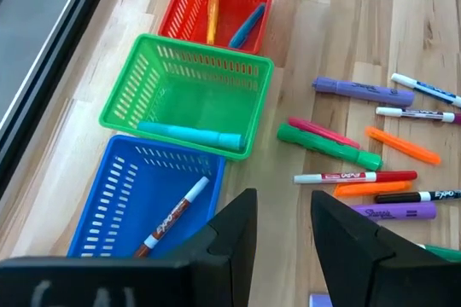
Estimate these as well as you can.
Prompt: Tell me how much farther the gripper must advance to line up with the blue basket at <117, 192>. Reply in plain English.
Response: The approach-axis offset between the TCP and the blue basket at <117, 192> is 151 millimeters.

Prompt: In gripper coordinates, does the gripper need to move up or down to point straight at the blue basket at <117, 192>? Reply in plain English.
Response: In the end effector's frame, pointing straight at the blue basket at <117, 192> requires the gripper to move down.

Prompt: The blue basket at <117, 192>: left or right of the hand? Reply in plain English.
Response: The blue basket at <117, 192> is positioned to the gripper's left.

